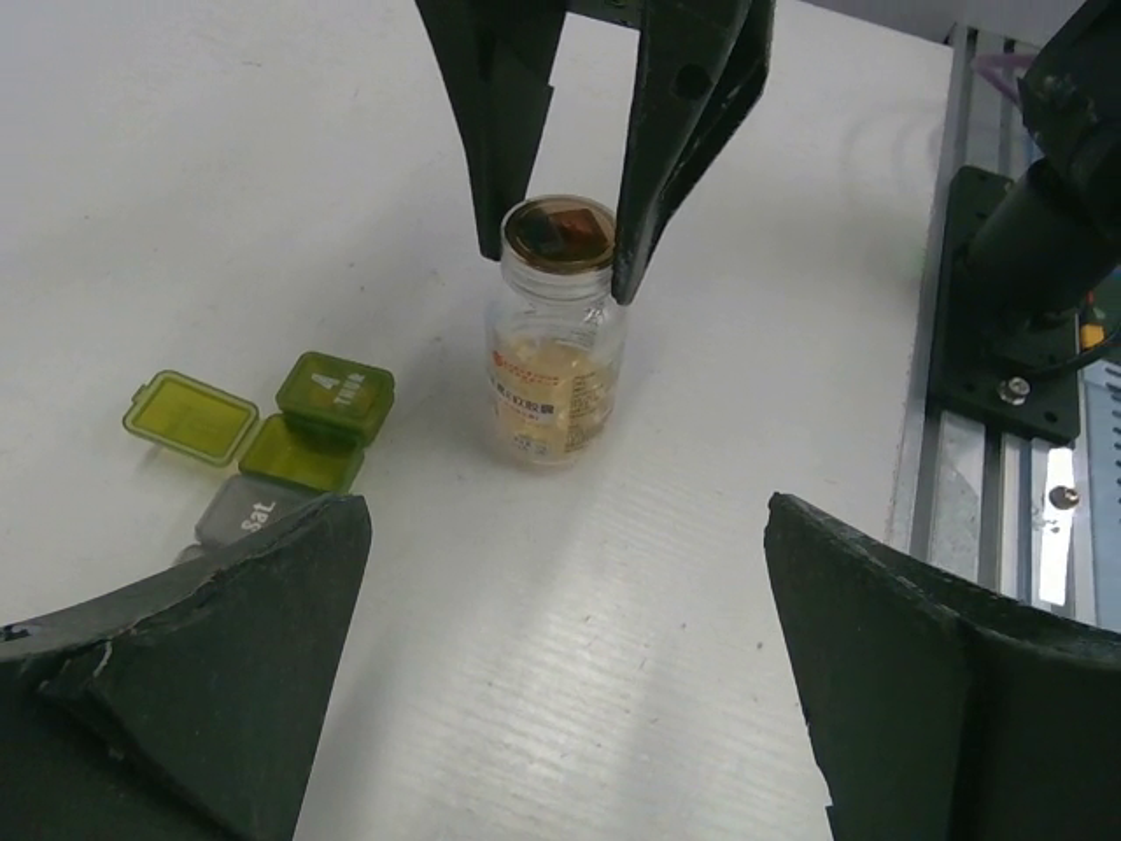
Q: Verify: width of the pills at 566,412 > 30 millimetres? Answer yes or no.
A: yes
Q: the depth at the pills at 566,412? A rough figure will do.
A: 0.26 metres
